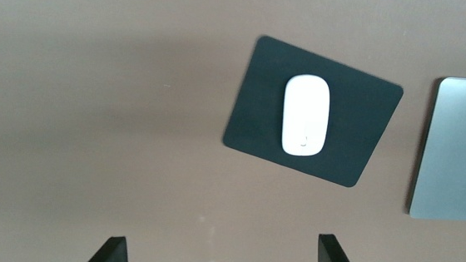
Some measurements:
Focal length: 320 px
Query: How far is the white oval mouse at (305, 109) in front of your fingers, counting only the direction they point?
Result: 26.0 cm
Query: I want to point straight at the white oval mouse at (305, 109). In my camera view, up or down?
Result: up
Query: which way to nudge the arm for the white oval mouse at (305, 109), left or right
Result: right
